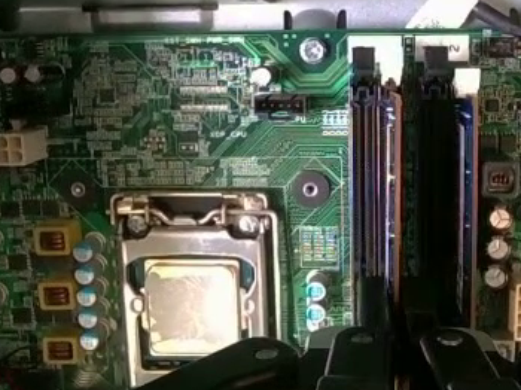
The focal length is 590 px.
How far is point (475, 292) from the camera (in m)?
0.175
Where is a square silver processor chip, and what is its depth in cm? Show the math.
Location: (192, 296)
Edge pixels: (146, 308), (240, 308)
Size in pixels = 240 - 146 = 94 px
Physical size ≈ 3.0 cm
Depth = focal length × physical size / size in pixels = 590 × 3.0 / 94 = 18.8 cm
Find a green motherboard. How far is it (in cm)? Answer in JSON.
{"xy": [103, 209], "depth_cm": 18.9}
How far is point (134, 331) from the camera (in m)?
0.188
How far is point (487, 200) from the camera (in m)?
0.177
